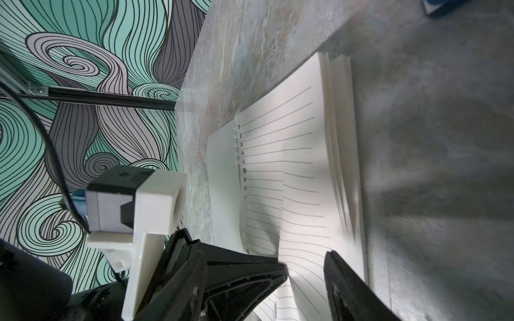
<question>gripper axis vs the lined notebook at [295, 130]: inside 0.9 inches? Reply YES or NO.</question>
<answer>NO</answer>
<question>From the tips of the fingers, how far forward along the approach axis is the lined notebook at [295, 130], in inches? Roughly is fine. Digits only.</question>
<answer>3</answer>
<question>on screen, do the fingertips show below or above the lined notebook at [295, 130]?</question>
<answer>below</answer>
